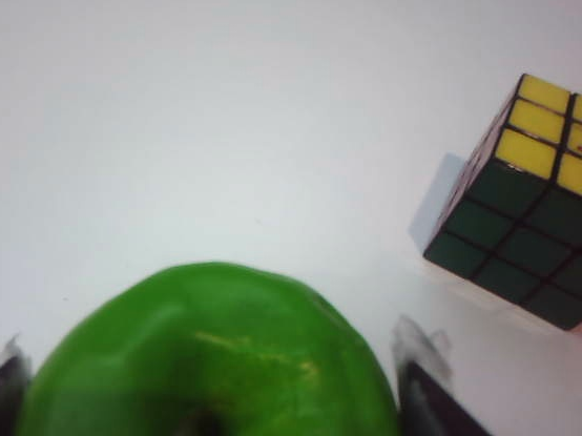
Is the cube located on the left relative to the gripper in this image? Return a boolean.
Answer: False
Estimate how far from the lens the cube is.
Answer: 160mm
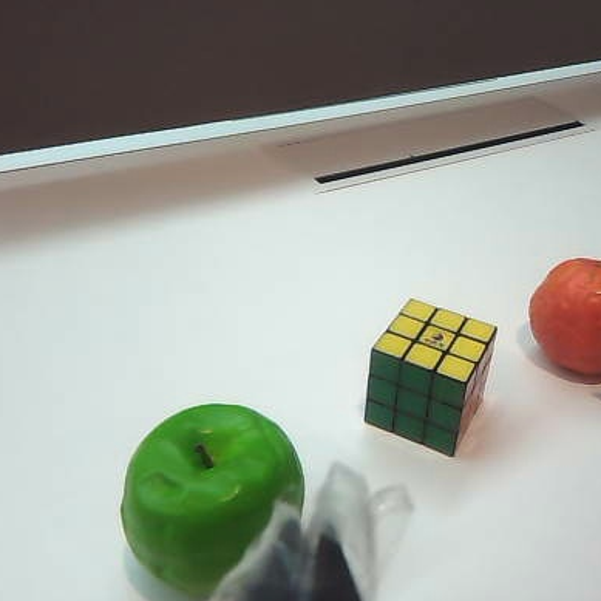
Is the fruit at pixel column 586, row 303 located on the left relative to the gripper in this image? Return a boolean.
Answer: False
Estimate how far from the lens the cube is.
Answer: 377mm
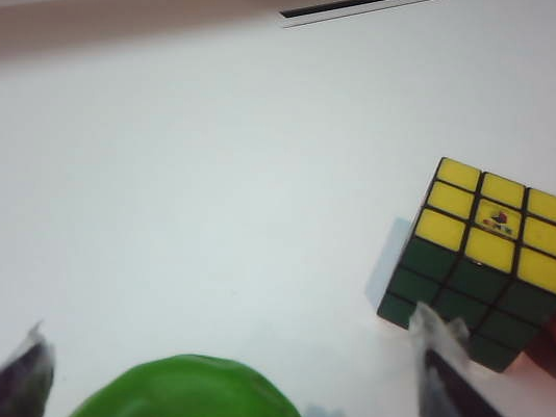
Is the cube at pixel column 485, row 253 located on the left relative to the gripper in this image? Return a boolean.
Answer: False
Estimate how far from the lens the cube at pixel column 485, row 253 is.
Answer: 177mm
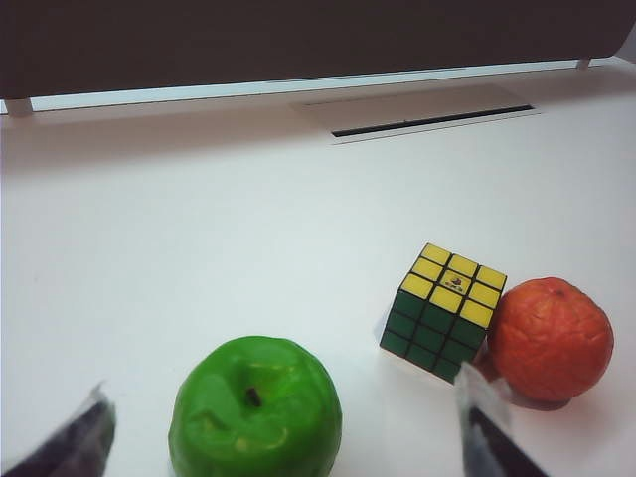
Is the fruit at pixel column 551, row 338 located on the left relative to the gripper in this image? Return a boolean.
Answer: False
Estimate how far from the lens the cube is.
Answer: 275mm
